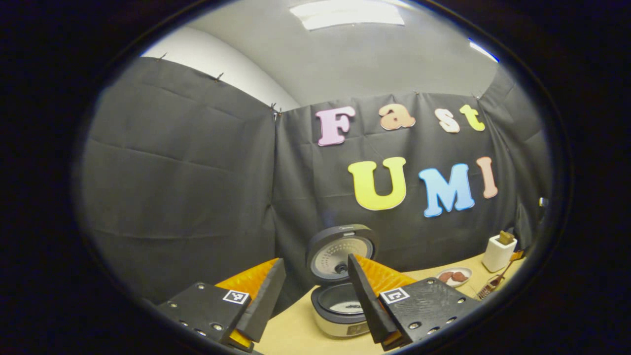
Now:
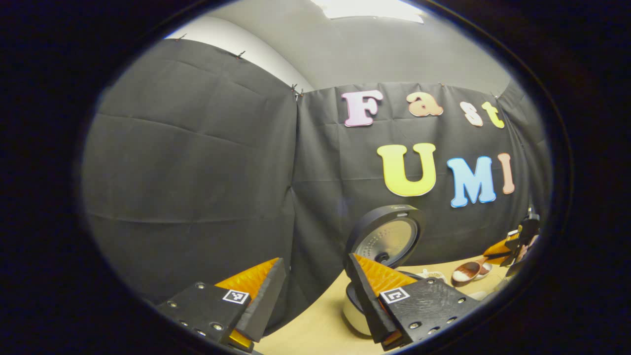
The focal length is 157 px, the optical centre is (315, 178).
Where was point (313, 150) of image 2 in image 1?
[289, 170]
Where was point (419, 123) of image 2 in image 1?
[391, 137]
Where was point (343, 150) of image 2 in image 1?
[316, 169]
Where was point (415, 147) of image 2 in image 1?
[385, 162]
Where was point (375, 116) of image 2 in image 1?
[347, 133]
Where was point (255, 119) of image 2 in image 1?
[234, 143]
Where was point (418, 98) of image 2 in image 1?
[390, 111]
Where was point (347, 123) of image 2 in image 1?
[320, 142]
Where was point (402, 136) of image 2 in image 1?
[372, 151]
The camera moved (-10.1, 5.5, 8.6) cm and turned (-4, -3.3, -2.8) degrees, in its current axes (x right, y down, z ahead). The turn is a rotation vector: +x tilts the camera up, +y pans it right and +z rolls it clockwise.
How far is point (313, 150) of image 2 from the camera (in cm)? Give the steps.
In image 1: (289, 170)
Lens distortion: small
Without the rotation = (289, 170) rotated by (4, 3.3, 2.8) degrees = (299, 158)
Parallax in x = 299 - 313 = -14 px
Pixels from centre = 299 - 315 = -16 px
Depth = (focal length * move right - pixels from centre * move ahead) / parallax = (157 * (-10.1) - (-16) * 8.6) / (-14) = (-1585.7 - (-137.6)) / (-14) = -1448.1 / (-14) = 103.4 cm
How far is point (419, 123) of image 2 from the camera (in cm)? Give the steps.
In image 1: (391, 137)
Lens distortion: too large to triangulate
Depth ≈ 79.7 cm
